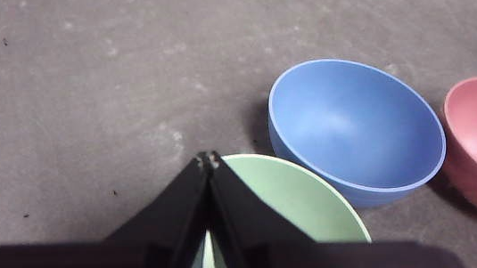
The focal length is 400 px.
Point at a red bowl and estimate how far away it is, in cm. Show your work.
Location: (464, 102)
Endpoints: (464, 80), (464, 196)
Apparent size = 196 - 80 = 116 px
Real size ≈ 11.9 cm
Distance from the camera = focal length · real size / apparent size = 400 · 11.9 / 116 = 41.0 cm
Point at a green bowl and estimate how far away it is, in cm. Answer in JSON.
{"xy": [296, 193], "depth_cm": 31.7}
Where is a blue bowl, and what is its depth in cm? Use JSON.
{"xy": [346, 120], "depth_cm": 43.0}
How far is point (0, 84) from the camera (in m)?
0.461
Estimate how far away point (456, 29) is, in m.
0.598
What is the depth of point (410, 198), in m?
0.383
